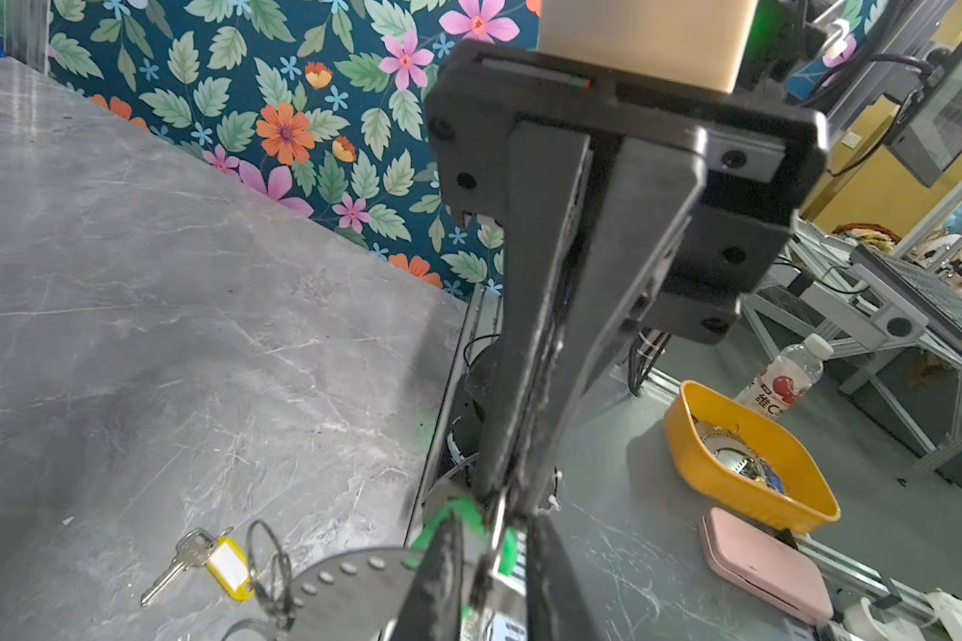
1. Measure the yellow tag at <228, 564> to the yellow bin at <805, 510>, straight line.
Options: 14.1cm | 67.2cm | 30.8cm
67.2cm
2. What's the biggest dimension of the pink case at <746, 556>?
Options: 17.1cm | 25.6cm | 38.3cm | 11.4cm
17.1cm
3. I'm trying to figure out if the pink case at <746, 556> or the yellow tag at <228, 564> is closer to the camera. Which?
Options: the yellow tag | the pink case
the yellow tag
